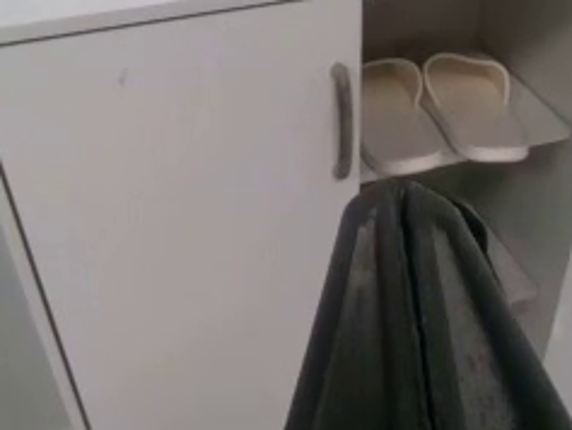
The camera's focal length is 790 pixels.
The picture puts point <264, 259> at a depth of 0.612 meters.
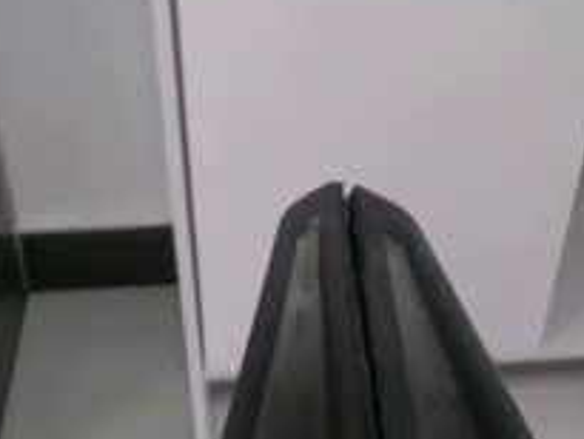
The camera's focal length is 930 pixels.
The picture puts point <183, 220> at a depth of 0.576 meters.
